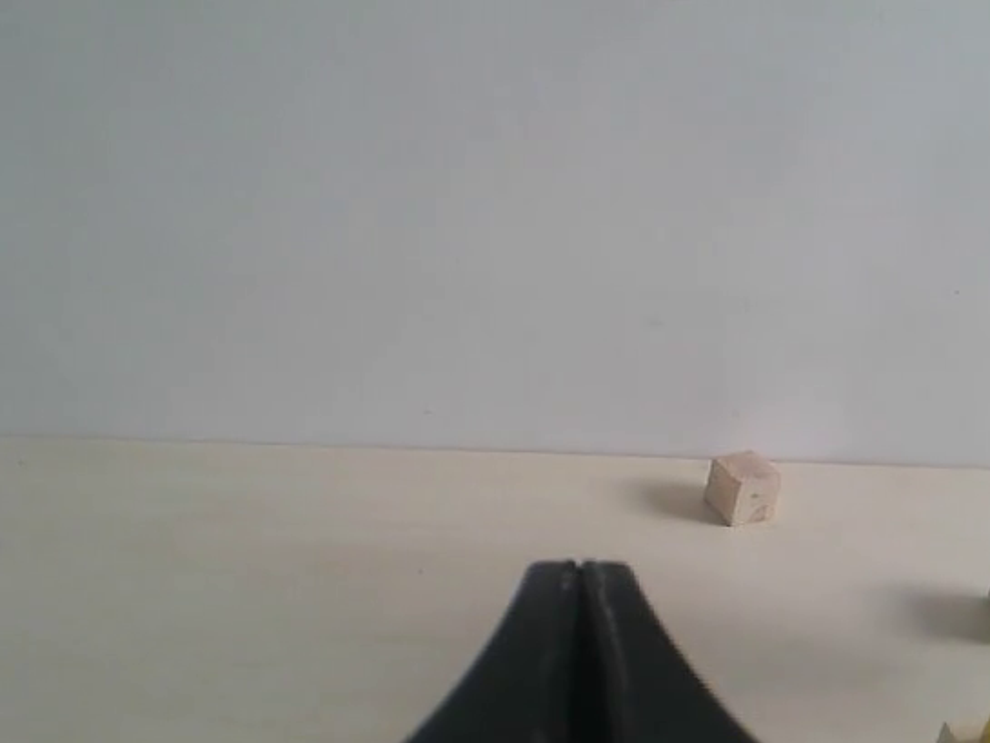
The real-world width of the small wood cube at 745,480 is close to 5.4 centimeters.
